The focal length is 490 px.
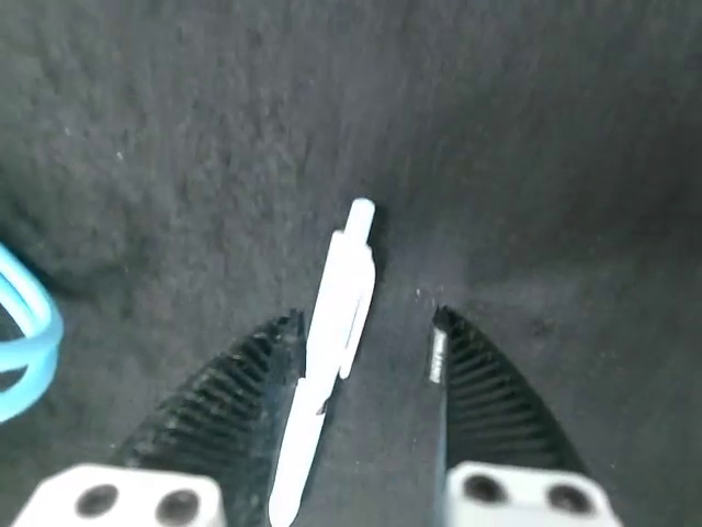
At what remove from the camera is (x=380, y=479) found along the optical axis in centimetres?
18.3

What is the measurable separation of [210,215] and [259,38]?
0.046 m

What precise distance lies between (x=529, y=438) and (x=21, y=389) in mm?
116

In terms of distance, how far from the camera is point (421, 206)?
0.128m

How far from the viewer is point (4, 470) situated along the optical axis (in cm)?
18.8

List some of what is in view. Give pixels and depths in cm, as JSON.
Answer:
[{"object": "pen", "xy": [340, 296], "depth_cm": 13.2}]

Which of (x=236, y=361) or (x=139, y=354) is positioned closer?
(x=236, y=361)

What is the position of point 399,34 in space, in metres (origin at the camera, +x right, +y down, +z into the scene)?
(0.008, -0.050, 0.108)

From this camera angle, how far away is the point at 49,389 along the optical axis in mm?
166

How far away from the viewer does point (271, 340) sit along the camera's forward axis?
0.116 m

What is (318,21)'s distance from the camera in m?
0.107

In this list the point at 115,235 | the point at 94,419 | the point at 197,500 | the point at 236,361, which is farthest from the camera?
the point at 94,419

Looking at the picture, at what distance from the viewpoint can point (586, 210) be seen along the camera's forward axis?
0.126m

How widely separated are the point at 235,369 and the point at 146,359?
0.067 metres

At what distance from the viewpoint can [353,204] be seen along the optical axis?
127 mm

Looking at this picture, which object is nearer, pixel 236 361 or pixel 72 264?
pixel 236 361

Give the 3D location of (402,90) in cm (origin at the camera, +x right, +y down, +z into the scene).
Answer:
(0.9, -4.0, 11.3)
